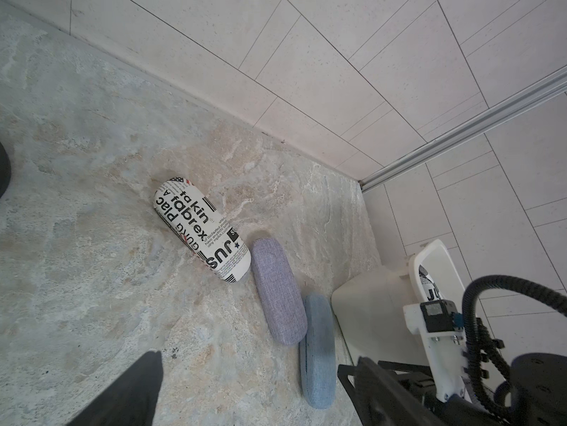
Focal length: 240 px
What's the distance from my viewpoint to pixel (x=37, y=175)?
22.5cm.
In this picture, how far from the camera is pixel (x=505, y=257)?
56.8cm.
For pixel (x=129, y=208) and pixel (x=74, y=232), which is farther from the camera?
Pixel (x=129, y=208).
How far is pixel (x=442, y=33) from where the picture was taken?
44.0cm.
